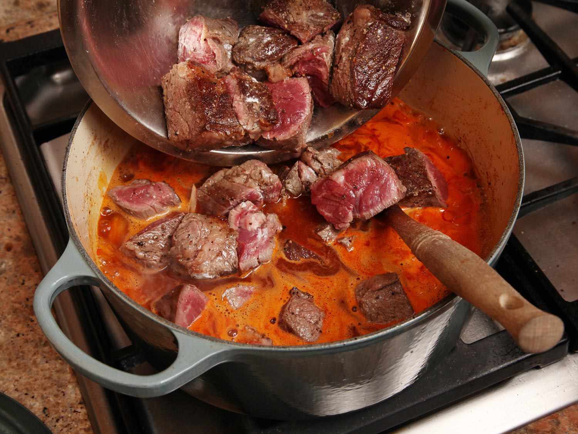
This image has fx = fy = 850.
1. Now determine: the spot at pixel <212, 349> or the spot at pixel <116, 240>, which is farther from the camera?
spot at pixel <116, 240>
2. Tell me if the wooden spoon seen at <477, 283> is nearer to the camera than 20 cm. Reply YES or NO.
NO.
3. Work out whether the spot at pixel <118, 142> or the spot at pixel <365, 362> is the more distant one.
spot at pixel <118, 142>
